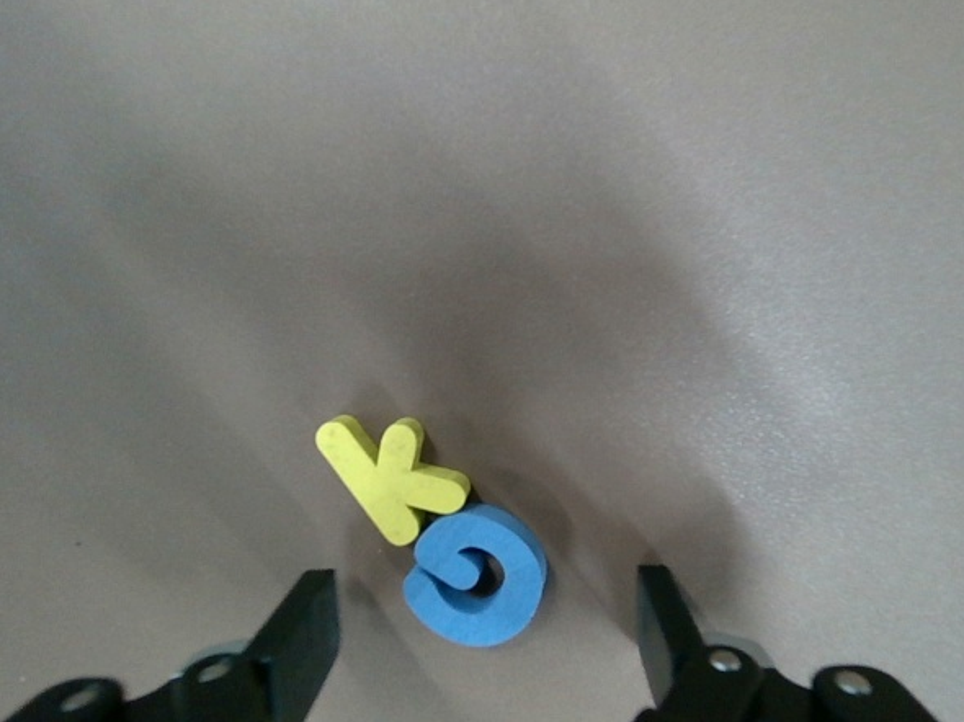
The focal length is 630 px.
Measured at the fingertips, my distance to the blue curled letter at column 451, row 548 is 2.8cm.
